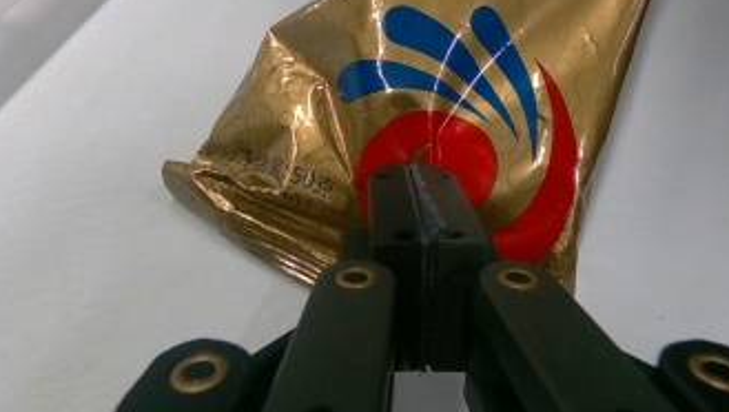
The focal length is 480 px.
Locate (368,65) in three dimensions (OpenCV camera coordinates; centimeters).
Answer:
(0.1, -2.8, 9.7)

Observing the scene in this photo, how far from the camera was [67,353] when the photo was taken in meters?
0.10

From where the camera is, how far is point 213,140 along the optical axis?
4.03 inches

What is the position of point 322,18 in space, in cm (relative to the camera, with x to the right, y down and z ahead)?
(-0.9, -3.8, 10.0)

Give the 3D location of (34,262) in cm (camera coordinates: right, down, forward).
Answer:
(-7.5, 1.3, 11.1)

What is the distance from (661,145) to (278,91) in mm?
103

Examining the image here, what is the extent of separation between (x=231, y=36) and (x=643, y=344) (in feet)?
0.45

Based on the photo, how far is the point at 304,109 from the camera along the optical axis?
9.8 centimetres

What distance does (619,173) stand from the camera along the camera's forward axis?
124 mm

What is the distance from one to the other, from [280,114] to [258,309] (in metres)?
0.04

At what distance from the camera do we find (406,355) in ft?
0.25

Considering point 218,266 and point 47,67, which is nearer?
point 218,266

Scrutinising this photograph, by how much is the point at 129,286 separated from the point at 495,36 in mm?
95

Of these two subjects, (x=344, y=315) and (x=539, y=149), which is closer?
(x=344, y=315)

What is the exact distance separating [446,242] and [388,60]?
1.67 inches

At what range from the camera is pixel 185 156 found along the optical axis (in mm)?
126

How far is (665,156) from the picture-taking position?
12.7 cm

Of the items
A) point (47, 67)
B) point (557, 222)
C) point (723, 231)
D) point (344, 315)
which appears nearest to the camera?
point (344, 315)

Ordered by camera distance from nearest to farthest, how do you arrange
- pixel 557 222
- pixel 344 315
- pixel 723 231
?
1. pixel 344 315
2. pixel 557 222
3. pixel 723 231

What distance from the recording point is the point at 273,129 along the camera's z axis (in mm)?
99

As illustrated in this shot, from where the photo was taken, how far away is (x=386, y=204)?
3.31 inches

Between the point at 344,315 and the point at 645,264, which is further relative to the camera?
the point at 645,264

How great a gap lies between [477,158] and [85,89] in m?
0.11
